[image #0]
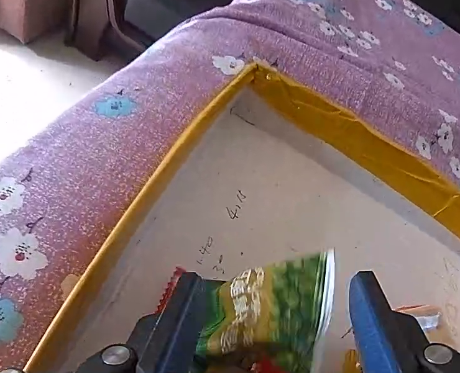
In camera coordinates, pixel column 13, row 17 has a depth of 1120 millimeters.
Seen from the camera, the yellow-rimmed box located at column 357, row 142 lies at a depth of 237 millimeters.
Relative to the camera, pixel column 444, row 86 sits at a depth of 423 millimeters.
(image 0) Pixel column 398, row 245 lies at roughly 237 millimeters from the camera.
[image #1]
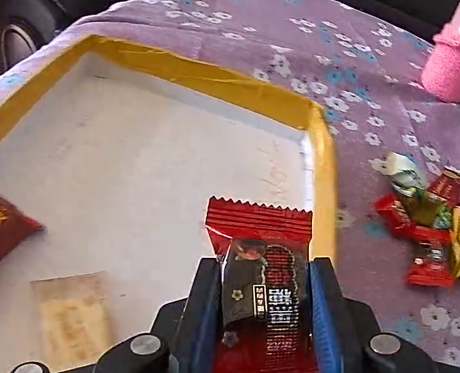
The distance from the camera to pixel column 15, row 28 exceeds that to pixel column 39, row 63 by 827 millimeters.
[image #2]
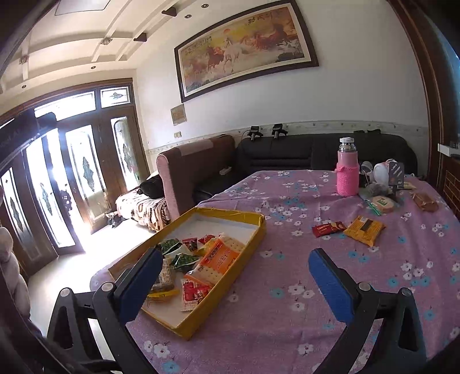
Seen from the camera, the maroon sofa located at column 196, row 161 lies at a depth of 1633 millimeters.
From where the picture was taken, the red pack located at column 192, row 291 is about 268 millimeters away.
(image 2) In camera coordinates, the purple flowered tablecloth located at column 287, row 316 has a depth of 207 millimeters.
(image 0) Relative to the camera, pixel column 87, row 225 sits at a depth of 170 millimeters.
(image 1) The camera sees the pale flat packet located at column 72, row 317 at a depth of 183 millimeters.
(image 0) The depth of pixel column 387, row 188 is 249 millimeters.
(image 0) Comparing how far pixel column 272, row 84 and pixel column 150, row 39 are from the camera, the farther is pixel column 150, row 39.
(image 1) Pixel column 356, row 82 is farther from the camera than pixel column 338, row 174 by 121 millimeters.
